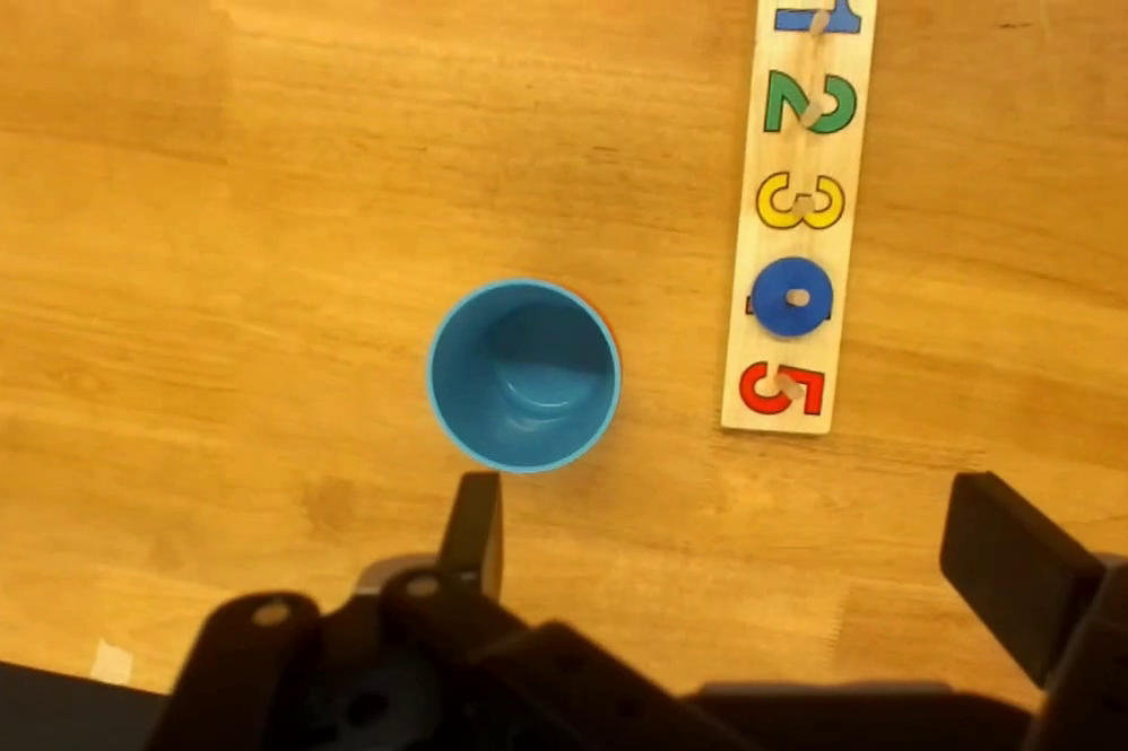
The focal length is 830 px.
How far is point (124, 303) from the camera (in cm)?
44.6
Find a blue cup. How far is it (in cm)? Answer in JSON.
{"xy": [526, 351], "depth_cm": 42.3}
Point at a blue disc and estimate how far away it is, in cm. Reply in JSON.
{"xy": [791, 274], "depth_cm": 39.1}
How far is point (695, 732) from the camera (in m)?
0.078
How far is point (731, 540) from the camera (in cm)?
43.1
